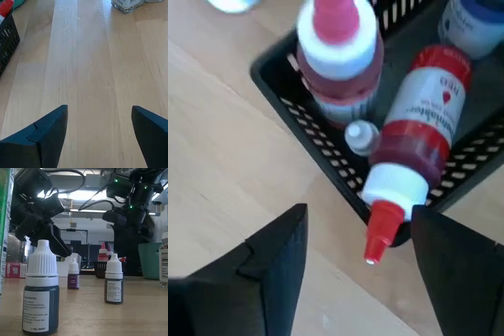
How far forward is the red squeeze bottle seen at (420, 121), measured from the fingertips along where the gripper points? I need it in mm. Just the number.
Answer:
43
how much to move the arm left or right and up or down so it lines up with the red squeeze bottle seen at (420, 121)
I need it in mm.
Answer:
29 right; 25 up
